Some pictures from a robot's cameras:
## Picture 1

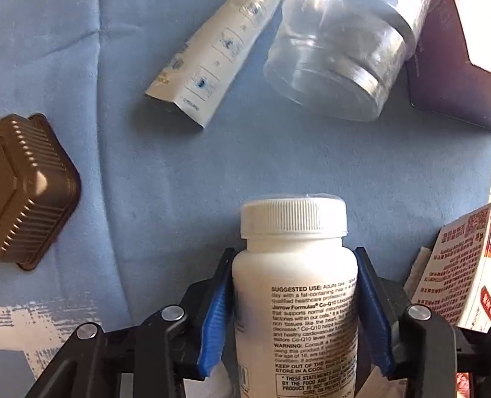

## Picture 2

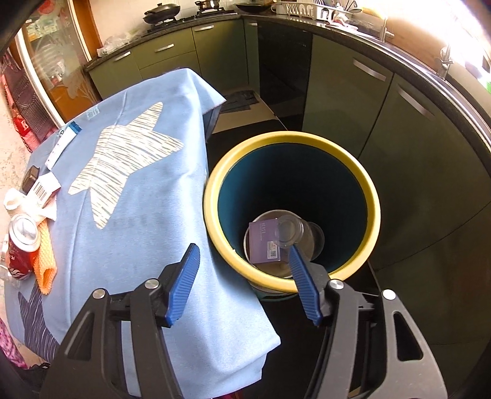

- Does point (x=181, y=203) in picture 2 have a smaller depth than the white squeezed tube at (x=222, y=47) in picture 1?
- No
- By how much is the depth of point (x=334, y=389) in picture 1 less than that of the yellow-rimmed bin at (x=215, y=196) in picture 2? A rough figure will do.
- 6in
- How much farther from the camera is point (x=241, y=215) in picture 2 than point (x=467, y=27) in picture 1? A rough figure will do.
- 10in
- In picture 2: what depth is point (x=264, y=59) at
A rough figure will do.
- 39in
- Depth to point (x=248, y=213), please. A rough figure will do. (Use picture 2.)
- 14in
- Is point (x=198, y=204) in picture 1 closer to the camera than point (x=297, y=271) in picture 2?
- No
